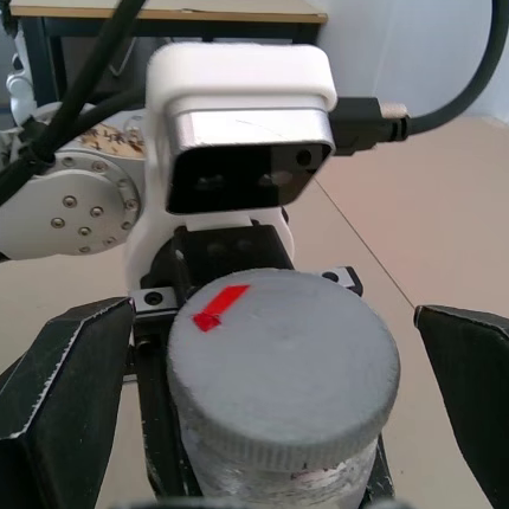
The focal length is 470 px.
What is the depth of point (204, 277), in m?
0.137
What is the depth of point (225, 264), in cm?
14.3
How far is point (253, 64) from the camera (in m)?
0.106
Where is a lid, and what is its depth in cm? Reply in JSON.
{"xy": [281, 369], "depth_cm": 8.8}
